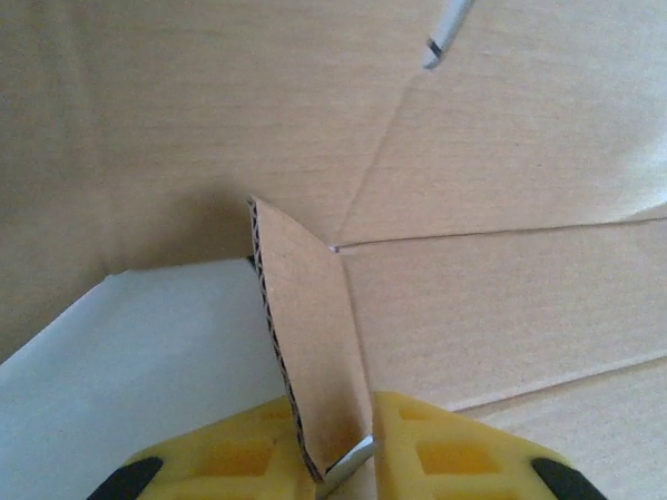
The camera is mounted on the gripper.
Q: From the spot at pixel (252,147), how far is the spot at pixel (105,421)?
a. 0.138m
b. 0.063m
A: b. 0.063m
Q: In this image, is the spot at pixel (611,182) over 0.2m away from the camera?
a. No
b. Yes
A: a. No
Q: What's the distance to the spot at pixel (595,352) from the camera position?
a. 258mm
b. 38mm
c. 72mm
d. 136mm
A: d. 136mm
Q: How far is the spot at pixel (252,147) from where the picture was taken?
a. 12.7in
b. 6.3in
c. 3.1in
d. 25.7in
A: c. 3.1in
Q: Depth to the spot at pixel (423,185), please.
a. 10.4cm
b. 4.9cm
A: a. 10.4cm
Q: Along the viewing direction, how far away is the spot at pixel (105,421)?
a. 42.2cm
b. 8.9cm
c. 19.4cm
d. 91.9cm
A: b. 8.9cm
